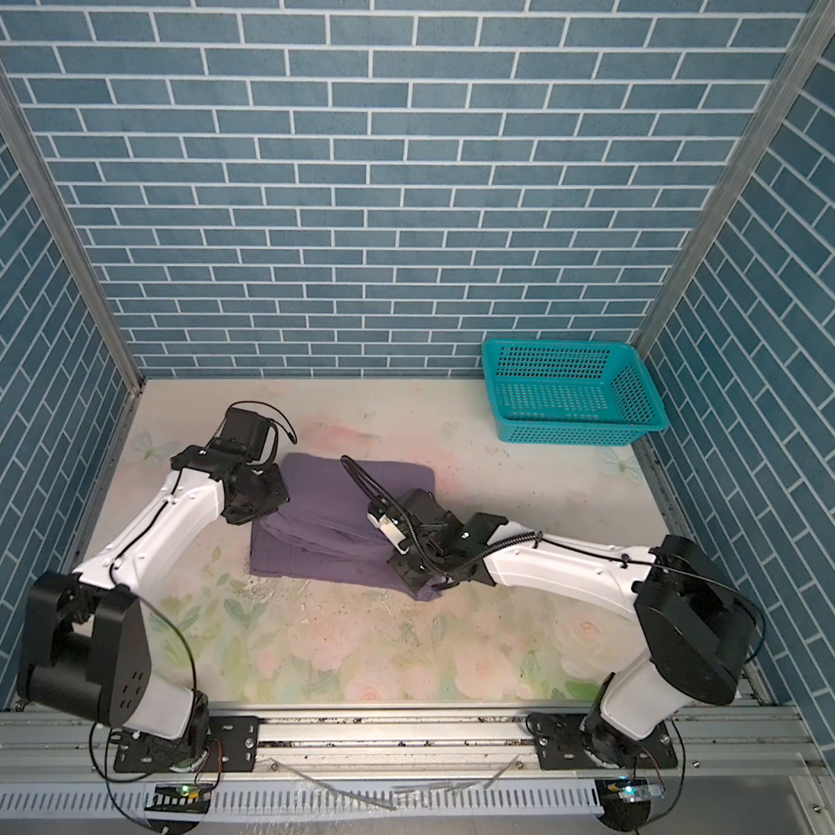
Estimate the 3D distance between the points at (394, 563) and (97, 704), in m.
0.443
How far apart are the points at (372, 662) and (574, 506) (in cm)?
50.4
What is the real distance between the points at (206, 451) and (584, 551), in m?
0.444
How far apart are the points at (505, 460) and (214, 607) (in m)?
0.646
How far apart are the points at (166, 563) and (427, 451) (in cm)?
69.3
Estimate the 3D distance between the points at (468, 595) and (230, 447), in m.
0.504
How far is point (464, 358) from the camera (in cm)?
123.0
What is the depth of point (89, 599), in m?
0.460
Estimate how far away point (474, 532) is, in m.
0.641
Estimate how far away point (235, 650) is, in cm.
84.3
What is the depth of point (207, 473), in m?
0.595
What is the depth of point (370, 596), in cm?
89.8
